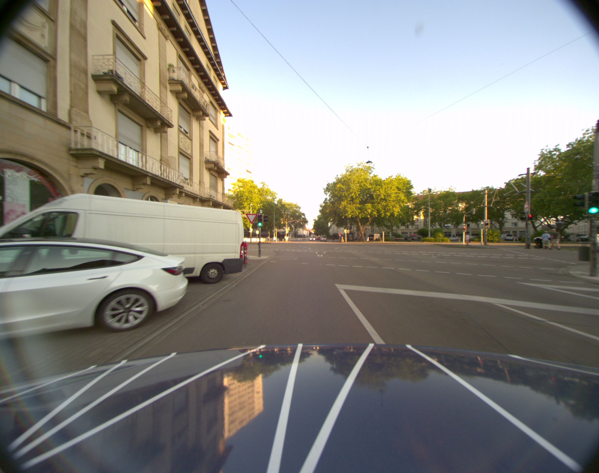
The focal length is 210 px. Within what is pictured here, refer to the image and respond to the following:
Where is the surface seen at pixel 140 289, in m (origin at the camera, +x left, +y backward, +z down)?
(2.60, -3.42, 0.82)

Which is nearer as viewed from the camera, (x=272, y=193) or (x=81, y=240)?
(x=81, y=240)

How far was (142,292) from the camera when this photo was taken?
3409 millimetres

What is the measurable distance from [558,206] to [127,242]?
60.5m

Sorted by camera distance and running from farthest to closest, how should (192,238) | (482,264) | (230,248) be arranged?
1. (482,264)
2. (230,248)
3. (192,238)

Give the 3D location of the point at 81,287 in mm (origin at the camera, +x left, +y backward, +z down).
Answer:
(3137, -3012, 698)

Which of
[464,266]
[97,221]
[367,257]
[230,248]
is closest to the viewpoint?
[97,221]

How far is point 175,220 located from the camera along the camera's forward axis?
617 cm

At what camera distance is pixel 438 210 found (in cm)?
6444

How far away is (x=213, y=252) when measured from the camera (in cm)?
644

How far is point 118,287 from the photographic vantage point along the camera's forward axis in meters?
3.25

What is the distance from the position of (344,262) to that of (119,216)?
10.9 m

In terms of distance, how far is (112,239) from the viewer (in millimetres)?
4985

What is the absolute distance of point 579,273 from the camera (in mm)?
9396

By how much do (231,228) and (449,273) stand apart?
30.3ft

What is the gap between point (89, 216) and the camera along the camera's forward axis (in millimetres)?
4734

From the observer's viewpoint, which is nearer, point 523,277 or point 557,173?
point 523,277

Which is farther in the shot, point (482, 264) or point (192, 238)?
point (482, 264)

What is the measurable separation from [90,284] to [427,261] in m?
15.3

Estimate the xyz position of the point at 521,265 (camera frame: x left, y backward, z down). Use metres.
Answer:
(-12.30, -11.69, 1.49)

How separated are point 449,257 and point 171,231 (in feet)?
57.1

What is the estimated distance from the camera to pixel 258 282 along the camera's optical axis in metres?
7.69

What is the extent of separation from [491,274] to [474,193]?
74715 mm
